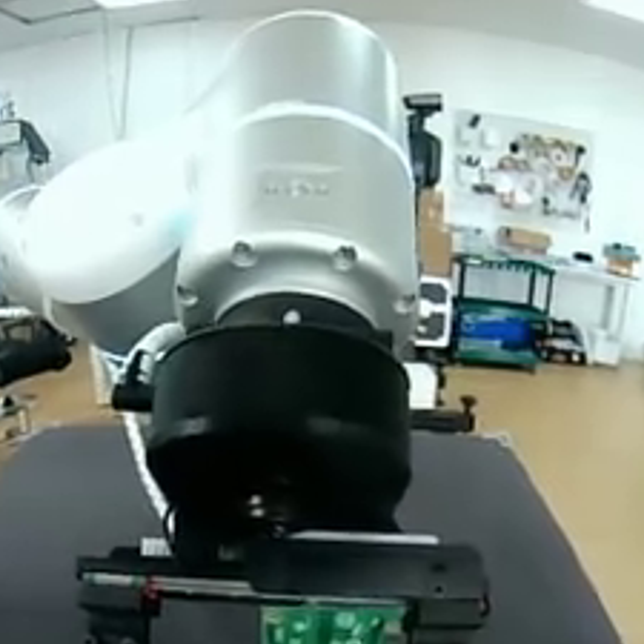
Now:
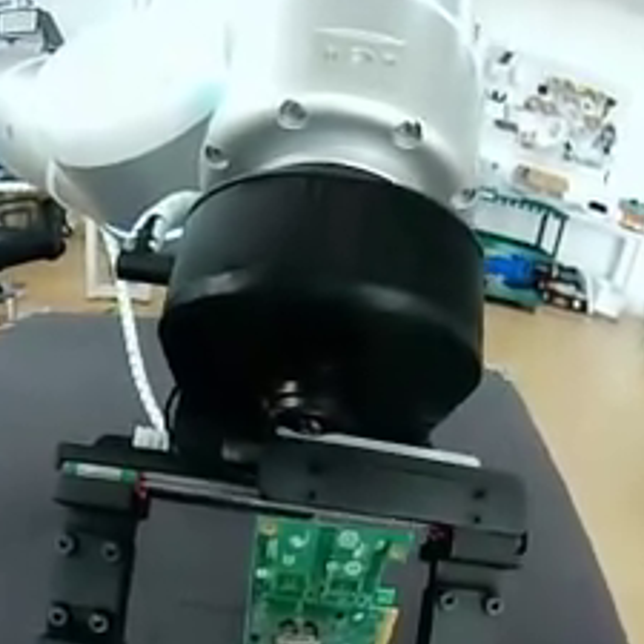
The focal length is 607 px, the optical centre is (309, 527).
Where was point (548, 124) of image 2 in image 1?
[523, 182]
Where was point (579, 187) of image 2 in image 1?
[562, 240]
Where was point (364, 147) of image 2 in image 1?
[309, 274]
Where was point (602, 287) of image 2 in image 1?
[598, 337]
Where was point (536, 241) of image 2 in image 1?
[528, 301]
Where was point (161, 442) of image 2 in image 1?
[165, 550]
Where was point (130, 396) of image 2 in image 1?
[141, 503]
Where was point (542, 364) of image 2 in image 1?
[544, 424]
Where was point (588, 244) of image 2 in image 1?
[578, 296]
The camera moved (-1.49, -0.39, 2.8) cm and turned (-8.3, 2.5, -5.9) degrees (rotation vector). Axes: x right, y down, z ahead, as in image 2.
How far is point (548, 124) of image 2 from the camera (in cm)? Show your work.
Same point in image 1: (523, 182)
Lens distortion: too large to triangulate
Depth ≈ 314.4 cm
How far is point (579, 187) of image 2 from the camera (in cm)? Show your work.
Same point in image 1: (562, 240)
Lens distortion: too large to triangulate
Depth ≈ 341.3 cm
